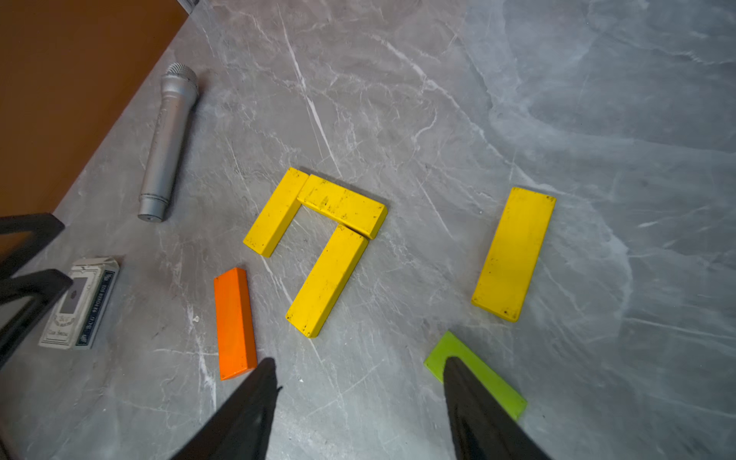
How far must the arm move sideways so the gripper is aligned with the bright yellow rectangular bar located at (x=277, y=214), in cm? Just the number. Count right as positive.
-8.7

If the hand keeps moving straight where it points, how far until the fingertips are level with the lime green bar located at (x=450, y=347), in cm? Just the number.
6.2

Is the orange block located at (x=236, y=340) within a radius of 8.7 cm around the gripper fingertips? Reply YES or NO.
NO.

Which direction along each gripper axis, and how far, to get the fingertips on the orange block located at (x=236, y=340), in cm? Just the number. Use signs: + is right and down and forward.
[-11.2, +10.2, +10.0]

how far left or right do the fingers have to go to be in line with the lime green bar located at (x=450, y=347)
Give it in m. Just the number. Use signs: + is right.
+0.062

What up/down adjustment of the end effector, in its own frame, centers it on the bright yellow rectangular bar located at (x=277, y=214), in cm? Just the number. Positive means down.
+2.1

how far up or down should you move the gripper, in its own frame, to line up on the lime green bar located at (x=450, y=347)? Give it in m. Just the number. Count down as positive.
+0.062

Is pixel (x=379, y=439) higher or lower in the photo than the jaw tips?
Lower.

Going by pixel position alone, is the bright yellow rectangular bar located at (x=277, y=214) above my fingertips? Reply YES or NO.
YES.

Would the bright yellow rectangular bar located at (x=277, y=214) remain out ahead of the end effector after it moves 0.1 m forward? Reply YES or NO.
YES.

